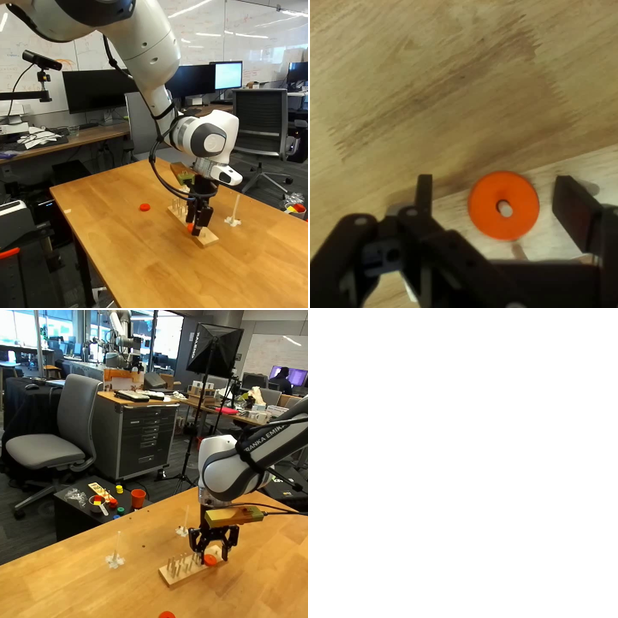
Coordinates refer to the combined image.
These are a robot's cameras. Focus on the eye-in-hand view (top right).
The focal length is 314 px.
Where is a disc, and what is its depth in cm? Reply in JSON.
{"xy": [523, 205], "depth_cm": 17.9}
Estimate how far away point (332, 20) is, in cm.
19.0
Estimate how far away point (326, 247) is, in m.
0.10
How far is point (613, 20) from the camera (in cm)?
17.8
